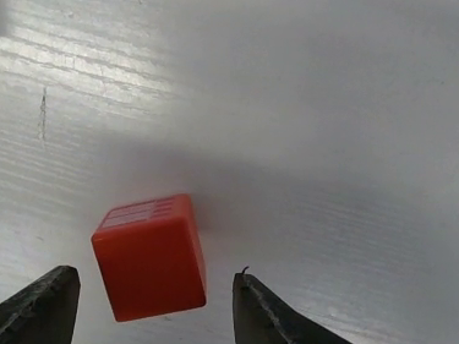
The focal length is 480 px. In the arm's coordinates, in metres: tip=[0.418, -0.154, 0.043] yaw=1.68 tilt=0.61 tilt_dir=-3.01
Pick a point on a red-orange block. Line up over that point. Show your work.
Red-orange block: at (145, 241)
Spot straight below the gripper: (151, 281)
Gap right in the image ≈ -0.001 m
Gap up in the image ≈ 0.016 m
Image right, in the arm's axes = (cos(yaw), sin(yaw)) = (cos(1.68), sin(1.68)) = (-0.109, 0.994)
Image up, in the arm's axes = (-sin(yaw), cos(yaw)) = (-0.994, -0.109)
Move = gap right · image right + gap up · image up = -0.001 · (-0.109, 0.994) + 0.016 · (-0.994, -0.109) = (-0.016, -0.003) m
Goal = tip + move = (0.418, -0.154) + (-0.016, -0.003) = (0.402, -0.157) m
Length of the move = √((-0.016)² + (-0.003)²) = 0.016 m
Lined up to begin with (within 0.02 m)? 0.016 < 0.02, so yes
